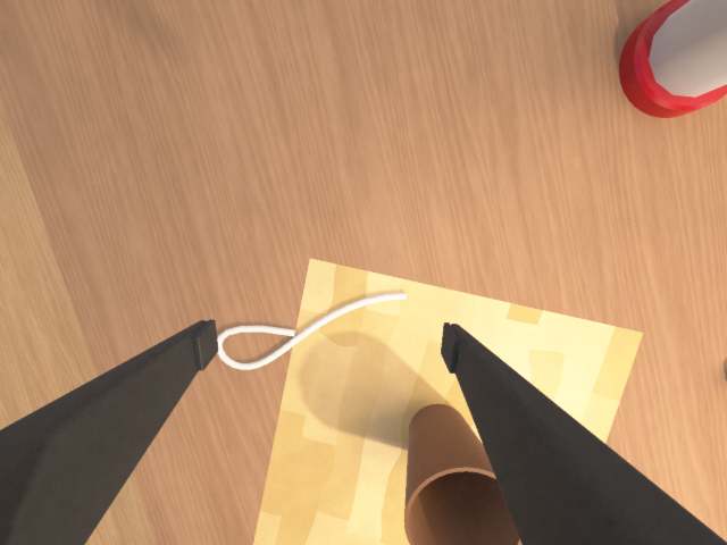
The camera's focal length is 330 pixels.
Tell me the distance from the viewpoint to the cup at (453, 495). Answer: Estimated at 11.6 inches.
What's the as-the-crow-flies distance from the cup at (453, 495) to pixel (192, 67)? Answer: 18.0 inches
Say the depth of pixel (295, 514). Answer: It's about 14.0 inches away.
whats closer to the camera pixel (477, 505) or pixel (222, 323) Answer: I'd say pixel (477, 505).
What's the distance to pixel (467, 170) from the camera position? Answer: Close to 12.0 inches.
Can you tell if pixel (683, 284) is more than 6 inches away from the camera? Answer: Yes
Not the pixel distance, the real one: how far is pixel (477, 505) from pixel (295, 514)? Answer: Somewhere around 7.8 inches.
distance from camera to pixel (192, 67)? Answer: I'd estimate 12.0 inches.
